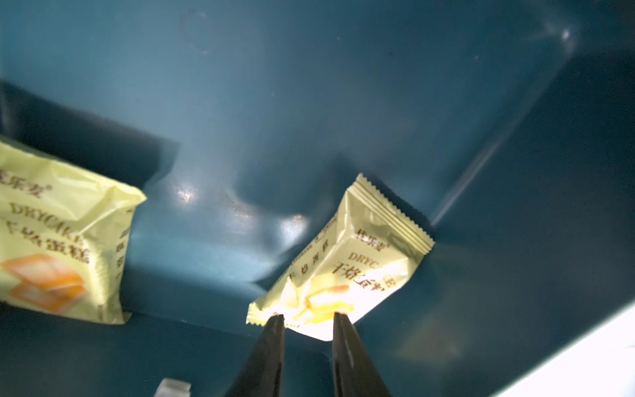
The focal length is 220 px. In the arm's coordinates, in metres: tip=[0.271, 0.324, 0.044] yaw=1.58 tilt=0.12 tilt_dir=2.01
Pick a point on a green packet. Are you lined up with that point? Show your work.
Green packet: at (67, 210)
Spot straight below the gripper: (308, 304)
Error right in the picture ~ -0.084 m
Error up in the picture ~ 0.051 m
Picture right, in the arm's axes = (cos(yaw), sin(yaw)) = (cos(1.58), sin(1.58)) = (-0.009, 1.000)
Picture up, in the arm's axes = (-sin(yaw), cos(yaw)) = (-1.000, -0.009)
Move = error right * picture right + error up * picture up = -0.084 * (-0.009, 1.000) + 0.051 * (-1.000, -0.009) = (-0.050, -0.084) m
New position = tip + move = (0.271, 0.324) + (-0.050, -0.084) = (0.221, 0.240) m
Length of the move = sqrt((-0.050)**2 + (-0.084)**2) = 0.098 m
Lined up (within 0.02 m)? 0.098 >= 0.02, so no
